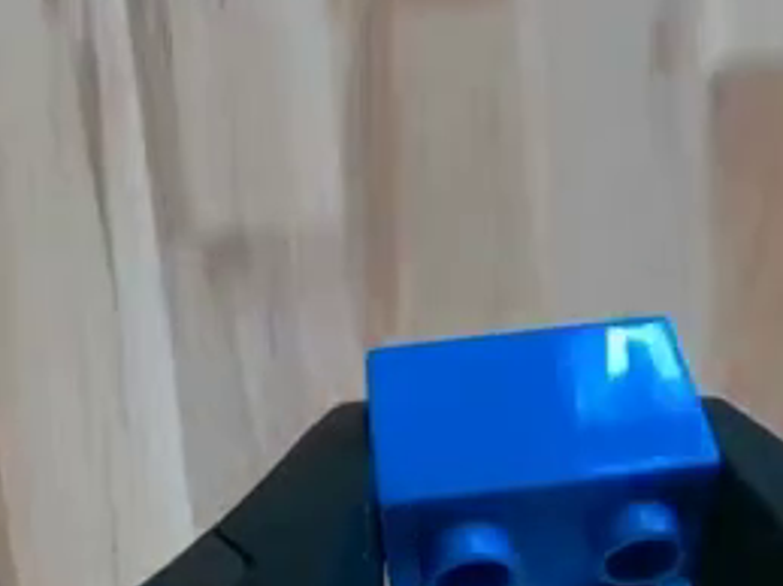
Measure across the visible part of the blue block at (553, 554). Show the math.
Physical size ≈ 2.9 cm
Opposite edges: (387, 574), (696, 537)
Size in pixels = √((696 − 387)² + (574 − 537)²) = 311 px
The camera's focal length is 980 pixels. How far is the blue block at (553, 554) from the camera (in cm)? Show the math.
Distance from the camera = focal length × physical size ÷ size in pixels = 980 × 2.9 ÷ 311 = 9.1 cm
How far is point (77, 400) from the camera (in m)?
0.233
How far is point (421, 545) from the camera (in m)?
0.090
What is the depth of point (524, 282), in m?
0.240
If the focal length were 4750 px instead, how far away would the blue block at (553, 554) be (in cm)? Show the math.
Distance from the camera = focal length × physical size ÷ size in pixels = 4750 × 2.9 ÷ 311 = 44.3 cm
